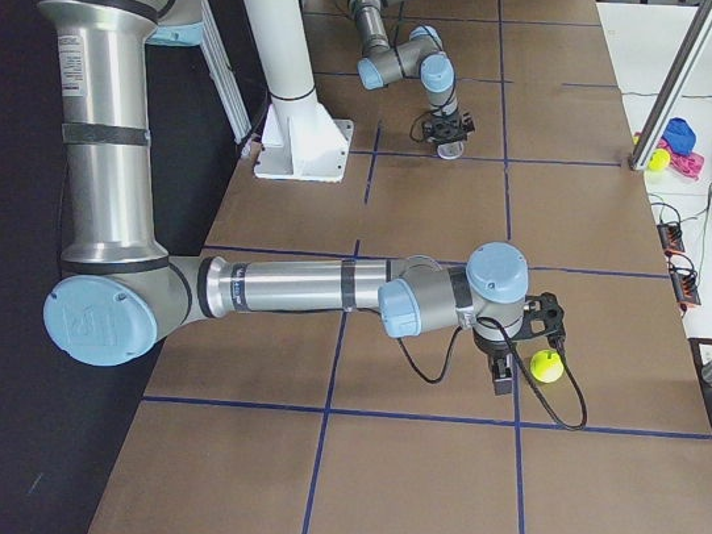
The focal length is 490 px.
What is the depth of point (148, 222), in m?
0.605
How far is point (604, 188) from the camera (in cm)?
139.7
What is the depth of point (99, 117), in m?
0.545
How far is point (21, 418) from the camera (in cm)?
82.6
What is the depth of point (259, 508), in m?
0.915
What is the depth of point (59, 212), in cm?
59.3
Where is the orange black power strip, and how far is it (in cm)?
(685, 282), 128.7 cm
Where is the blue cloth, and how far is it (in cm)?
(679, 136), 166.1 cm
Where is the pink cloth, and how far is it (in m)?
(691, 165), 1.571 m
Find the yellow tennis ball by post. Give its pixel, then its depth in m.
(660, 158), 1.546 m
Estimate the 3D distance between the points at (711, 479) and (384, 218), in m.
0.940
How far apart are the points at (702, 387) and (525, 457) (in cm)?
42.8
